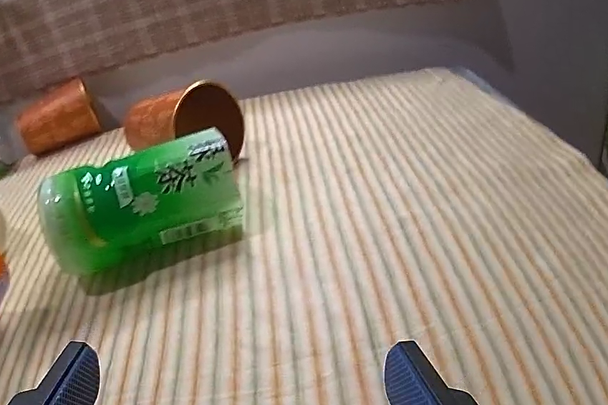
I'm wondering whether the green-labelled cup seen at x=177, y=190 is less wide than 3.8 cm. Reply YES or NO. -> NO
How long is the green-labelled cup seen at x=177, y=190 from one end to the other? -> approximately 11.2 cm
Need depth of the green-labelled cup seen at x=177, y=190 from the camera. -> approximately 24.5 cm
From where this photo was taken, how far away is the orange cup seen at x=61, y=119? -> approximately 42.6 cm
